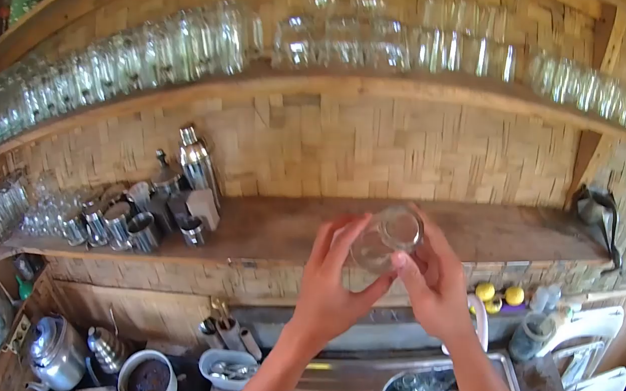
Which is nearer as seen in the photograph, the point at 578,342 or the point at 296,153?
the point at 296,153

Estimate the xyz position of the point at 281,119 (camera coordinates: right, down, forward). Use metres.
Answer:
(-0.068, -0.160, 0.636)

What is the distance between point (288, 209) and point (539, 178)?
0.606 meters

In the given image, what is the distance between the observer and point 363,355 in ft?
2.585

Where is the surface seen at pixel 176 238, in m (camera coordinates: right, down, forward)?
(-0.293, 0.082, 0.606)

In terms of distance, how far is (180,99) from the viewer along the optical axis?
62.5cm

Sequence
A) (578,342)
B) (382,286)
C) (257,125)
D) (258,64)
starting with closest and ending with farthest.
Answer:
1. (382,286)
2. (258,64)
3. (257,125)
4. (578,342)

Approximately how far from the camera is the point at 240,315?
2.724ft

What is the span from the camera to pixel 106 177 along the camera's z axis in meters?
0.712

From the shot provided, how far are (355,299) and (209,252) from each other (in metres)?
0.351

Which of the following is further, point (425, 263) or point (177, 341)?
point (177, 341)

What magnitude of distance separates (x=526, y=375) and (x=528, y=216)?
1.552 feet

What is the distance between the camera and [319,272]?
0.324 meters

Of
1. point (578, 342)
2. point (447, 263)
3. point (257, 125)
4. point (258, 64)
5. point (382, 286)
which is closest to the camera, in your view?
point (447, 263)

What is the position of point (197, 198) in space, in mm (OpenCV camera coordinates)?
(-231, 0, 587)

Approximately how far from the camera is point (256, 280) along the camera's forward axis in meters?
0.820

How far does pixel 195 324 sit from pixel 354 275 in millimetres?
731

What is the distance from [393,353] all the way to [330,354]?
184 millimetres

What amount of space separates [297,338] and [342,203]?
1.308ft

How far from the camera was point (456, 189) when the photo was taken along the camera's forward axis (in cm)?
65.4

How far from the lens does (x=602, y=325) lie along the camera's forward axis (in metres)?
0.687

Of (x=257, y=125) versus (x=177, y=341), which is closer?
(x=257, y=125)

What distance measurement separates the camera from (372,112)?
611 mm
